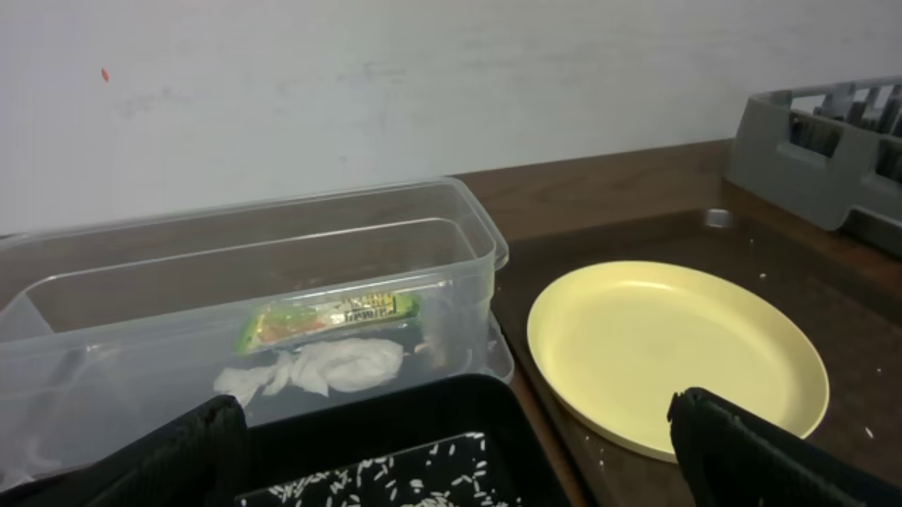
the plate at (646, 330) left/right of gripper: Right.
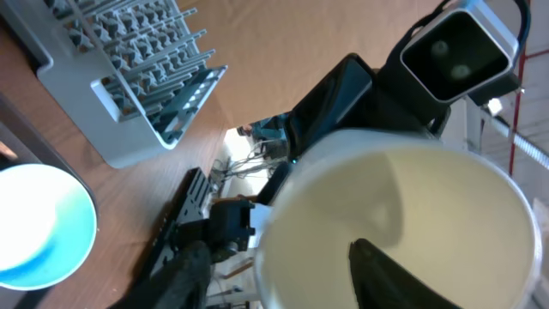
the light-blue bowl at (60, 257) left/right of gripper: Left.
